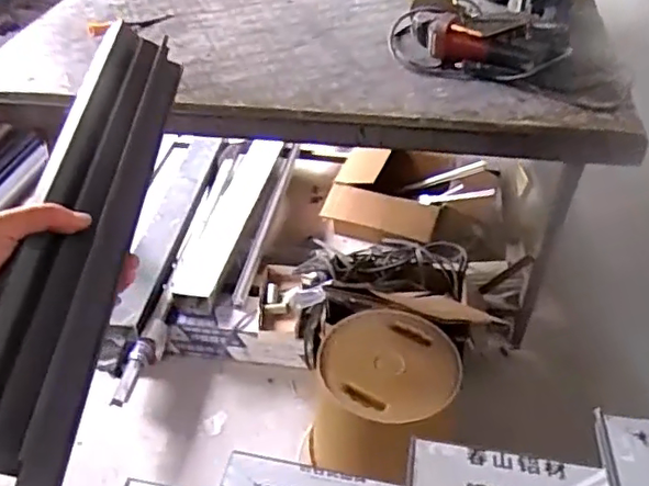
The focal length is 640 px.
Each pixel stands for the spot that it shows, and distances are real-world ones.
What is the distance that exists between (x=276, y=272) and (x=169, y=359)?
1.161 ft

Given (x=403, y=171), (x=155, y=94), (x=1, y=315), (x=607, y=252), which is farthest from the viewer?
(x=403, y=171)

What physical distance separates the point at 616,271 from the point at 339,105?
101.0 cm

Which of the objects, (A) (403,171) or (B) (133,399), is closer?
(B) (133,399)

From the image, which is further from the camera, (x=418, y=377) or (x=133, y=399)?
(x=133, y=399)

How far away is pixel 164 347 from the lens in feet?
5.31

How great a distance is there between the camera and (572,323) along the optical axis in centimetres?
168.3

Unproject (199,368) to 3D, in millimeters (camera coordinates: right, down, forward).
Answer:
(-320, 319, 1625)

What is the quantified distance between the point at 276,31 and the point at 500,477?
1.10 meters

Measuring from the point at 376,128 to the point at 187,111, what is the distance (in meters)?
0.34

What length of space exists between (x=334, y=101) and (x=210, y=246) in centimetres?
109.3

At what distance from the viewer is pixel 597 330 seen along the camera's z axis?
164.0 cm

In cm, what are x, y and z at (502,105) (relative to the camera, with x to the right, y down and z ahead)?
(30.1, -23.3, 110.1)

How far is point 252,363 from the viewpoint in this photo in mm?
1640

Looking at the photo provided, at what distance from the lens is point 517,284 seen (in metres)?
1.61

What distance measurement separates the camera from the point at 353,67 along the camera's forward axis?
1222mm

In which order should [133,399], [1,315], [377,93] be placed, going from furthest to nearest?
[133,399] → [377,93] → [1,315]

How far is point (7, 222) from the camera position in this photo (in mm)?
446

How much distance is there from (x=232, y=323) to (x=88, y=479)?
18.65 inches

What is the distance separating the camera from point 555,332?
1.69 metres

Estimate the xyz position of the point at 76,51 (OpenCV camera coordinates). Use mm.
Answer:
(-521, -403, 1318)

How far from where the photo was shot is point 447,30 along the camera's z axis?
114.3cm
